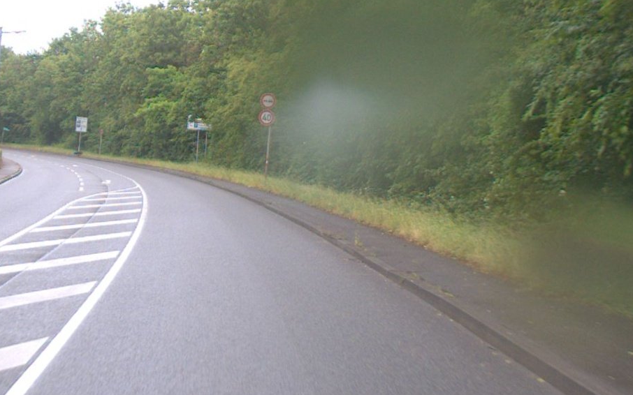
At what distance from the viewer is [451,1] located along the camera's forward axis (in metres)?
28.1

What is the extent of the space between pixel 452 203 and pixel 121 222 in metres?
7.16

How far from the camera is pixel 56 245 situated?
60.8ft

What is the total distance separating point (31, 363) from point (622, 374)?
13.5 feet

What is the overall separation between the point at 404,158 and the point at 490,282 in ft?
50.1

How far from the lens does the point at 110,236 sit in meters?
20.3

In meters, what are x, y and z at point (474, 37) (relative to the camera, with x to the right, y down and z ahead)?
(3.49, -3.40, 25.15)

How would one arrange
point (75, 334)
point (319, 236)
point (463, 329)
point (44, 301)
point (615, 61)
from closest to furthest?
point (75, 334) < point (463, 329) < point (44, 301) < point (615, 61) < point (319, 236)

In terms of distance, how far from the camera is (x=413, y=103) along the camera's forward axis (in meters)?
26.2

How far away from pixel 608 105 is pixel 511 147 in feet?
19.6

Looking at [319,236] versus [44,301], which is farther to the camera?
[319,236]

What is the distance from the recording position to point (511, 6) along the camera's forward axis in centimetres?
2566

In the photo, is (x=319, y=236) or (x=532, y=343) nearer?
(x=532, y=343)

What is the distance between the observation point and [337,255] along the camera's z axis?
17883mm

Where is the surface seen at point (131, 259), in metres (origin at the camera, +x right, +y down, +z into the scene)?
(-2.67, 0.86, 16.24)

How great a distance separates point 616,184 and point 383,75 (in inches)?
607

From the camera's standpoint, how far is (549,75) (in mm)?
15463

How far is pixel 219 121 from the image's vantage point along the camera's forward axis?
221ft

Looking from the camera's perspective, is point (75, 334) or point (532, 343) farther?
point (75, 334)

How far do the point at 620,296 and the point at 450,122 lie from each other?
1234 centimetres

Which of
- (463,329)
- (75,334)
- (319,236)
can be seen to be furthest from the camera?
(319,236)

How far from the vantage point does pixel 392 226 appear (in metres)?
22.4

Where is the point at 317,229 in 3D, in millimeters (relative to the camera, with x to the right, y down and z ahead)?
(21, 620, 22869)
